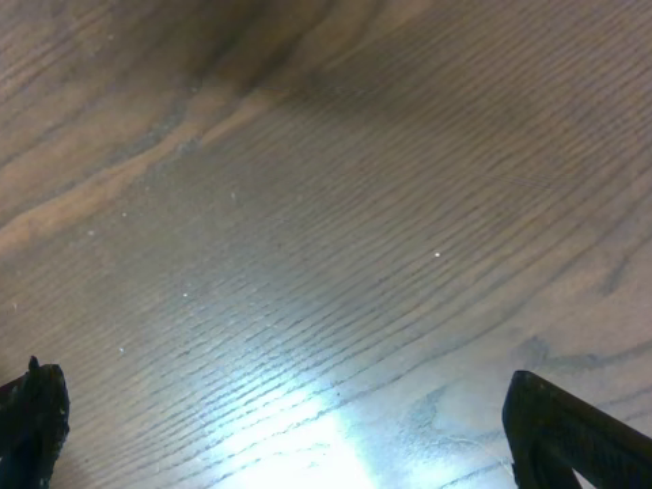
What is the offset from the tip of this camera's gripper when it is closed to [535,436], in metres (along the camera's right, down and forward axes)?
(0.049, 0.003, -0.006)

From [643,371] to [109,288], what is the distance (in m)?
0.300

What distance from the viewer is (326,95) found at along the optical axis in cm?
23.1

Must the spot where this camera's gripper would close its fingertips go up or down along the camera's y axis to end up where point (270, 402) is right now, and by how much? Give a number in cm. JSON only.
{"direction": "down", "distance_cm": 5.5}

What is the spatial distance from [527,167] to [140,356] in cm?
23.5

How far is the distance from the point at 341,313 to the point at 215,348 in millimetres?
73

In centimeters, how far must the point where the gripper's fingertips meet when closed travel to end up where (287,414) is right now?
16.7

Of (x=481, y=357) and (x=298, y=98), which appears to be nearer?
(x=298, y=98)

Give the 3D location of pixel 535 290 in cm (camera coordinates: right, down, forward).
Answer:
(11.4, 2.5, 25.1)

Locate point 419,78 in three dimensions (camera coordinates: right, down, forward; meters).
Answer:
(0.048, -0.087, 0.234)

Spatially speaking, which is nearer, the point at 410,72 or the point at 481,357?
the point at 410,72

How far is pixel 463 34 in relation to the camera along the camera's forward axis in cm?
23.3

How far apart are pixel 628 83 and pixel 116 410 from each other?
329mm

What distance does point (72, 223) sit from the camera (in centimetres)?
22.8

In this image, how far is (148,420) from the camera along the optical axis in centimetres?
24.4

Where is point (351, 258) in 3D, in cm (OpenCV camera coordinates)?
(1.3, 0.8, 24.2)

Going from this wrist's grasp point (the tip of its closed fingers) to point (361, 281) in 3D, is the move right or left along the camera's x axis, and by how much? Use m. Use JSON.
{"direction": "right", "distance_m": 0.028}

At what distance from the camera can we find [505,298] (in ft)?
0.821

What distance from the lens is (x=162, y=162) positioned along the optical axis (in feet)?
0.749

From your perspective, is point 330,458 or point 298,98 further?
point 330,458

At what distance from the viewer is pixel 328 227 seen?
23.9 centimetres

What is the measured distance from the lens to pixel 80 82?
220 millimetres

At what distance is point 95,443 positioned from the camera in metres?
0.243

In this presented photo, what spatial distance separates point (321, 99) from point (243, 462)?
207mm

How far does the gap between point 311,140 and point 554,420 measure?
180 mm
